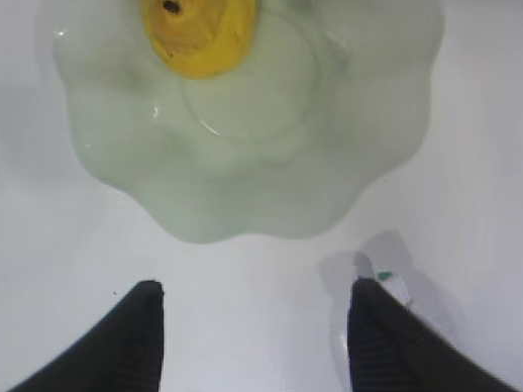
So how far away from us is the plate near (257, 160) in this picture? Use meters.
The depth is 0.329m.
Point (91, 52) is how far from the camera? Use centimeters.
Around 28.3cm.
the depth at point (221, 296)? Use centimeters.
It's 33.3cm away.
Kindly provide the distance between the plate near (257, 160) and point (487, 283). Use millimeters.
Close to 170mm.
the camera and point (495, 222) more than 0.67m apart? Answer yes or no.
No
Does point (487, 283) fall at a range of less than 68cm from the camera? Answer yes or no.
Yes
